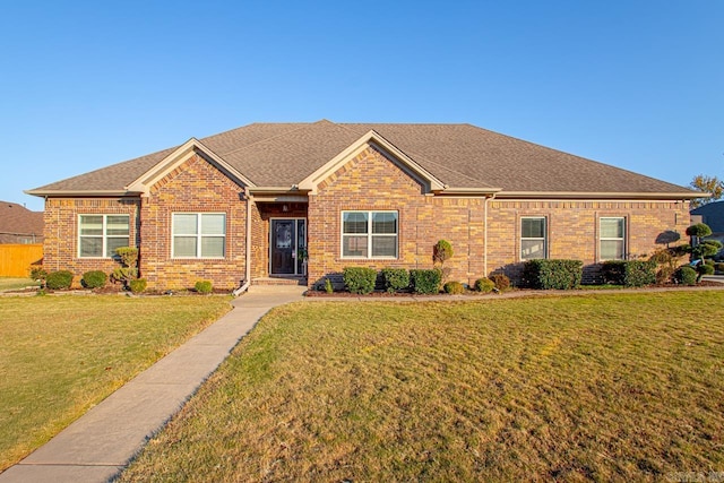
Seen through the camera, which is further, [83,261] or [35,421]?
[83,261]

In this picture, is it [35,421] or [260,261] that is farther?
[260,261]

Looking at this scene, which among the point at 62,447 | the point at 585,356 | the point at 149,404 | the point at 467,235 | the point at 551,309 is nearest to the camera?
the point at 62,447

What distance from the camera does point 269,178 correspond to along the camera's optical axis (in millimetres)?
14531

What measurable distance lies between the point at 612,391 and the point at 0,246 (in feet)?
102

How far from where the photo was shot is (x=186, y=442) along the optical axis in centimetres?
364

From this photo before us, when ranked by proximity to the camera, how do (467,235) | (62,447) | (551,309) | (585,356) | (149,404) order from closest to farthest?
(62,447) < (149,404) < (585,356) < (551,309) < (467,235)

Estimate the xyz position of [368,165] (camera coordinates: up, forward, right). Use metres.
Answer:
(2.59, 13.79, 0.21)

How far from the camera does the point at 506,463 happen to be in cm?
329

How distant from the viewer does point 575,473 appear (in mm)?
3141

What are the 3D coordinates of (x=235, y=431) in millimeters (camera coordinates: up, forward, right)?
(-1808, 3838, -1200)

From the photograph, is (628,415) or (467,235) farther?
(467,235)

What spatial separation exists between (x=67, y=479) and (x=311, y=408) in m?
2.13

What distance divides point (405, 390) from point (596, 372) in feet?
8.85

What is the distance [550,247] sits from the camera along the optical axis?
602 inches

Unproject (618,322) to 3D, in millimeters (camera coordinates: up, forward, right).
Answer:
(-1719, 8516, 5408)

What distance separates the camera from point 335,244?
13.7 m

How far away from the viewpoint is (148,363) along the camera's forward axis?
605 centimetres

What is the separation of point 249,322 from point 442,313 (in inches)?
179

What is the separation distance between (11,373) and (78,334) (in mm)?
2376

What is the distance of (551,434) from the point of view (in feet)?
12.3

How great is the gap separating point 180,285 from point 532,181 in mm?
13504

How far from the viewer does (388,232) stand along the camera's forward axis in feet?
45.7
